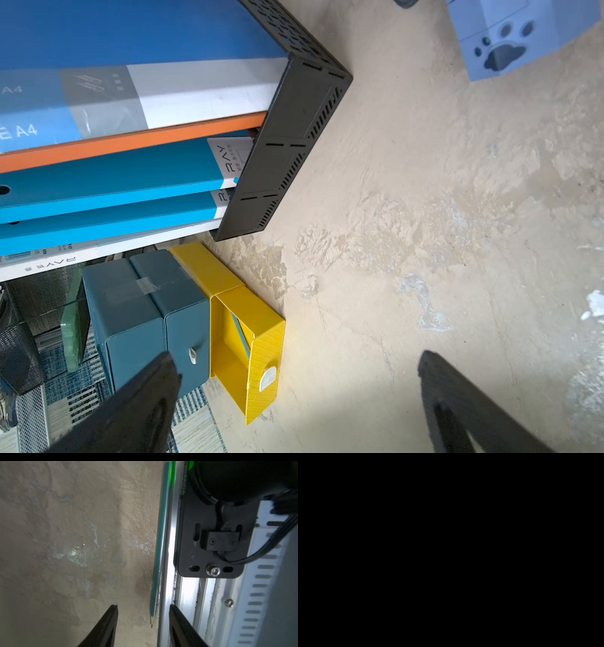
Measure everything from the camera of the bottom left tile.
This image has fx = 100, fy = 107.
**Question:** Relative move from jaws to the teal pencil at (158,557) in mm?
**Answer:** 14 millimeters to the right, 32 millimeters up and 35 millimeters forward.

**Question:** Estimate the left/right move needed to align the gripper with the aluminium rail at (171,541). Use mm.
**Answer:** From here, 26 millimeters to the right.

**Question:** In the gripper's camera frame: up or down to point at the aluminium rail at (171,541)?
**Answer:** Should be up.

